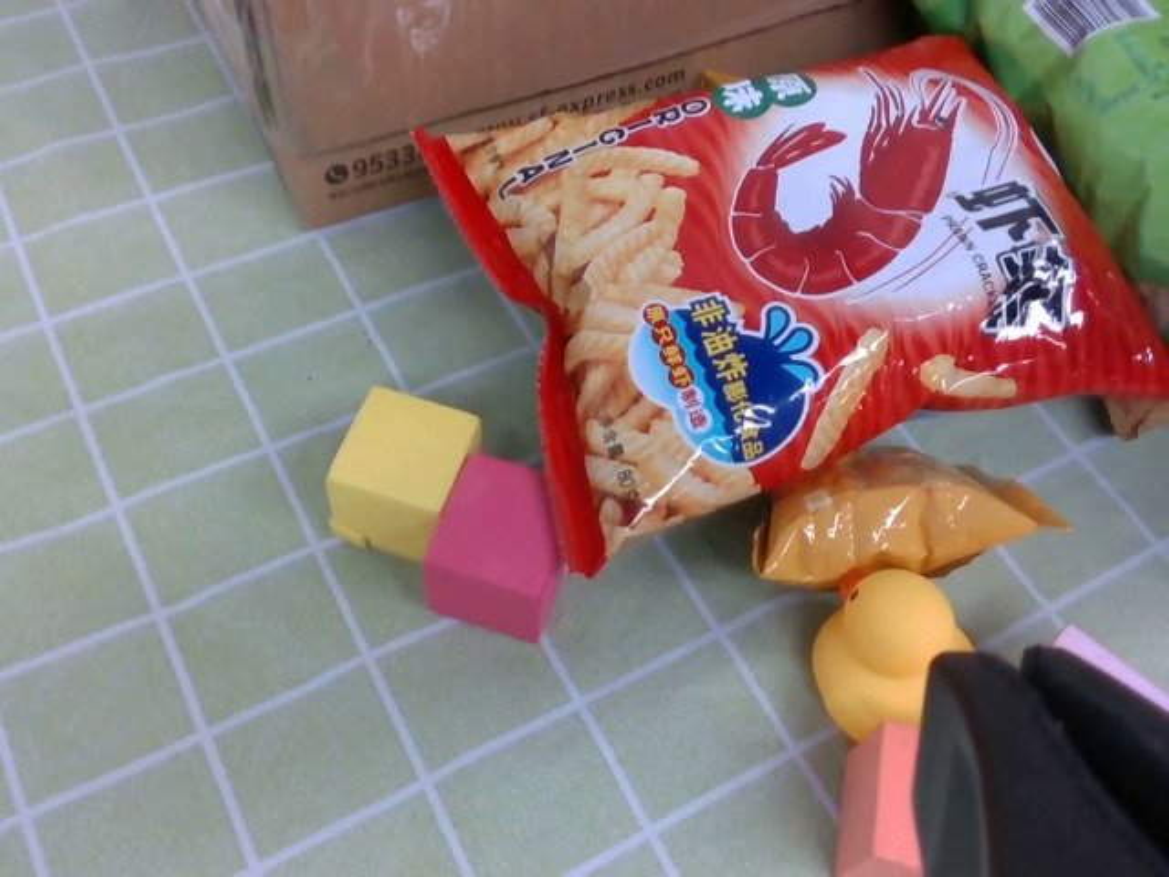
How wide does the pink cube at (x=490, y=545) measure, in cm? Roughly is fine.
Roughly 4 cm.
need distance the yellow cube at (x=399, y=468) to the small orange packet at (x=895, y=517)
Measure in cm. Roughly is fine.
About 15 cm, straight-line.
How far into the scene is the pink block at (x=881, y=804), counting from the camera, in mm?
Depth: 288 mm.
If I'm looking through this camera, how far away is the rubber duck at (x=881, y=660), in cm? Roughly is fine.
31 cm or so.
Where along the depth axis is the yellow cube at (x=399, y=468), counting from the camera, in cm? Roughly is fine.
About 32 cm.
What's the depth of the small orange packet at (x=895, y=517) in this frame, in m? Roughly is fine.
Looks like 0.32 m.
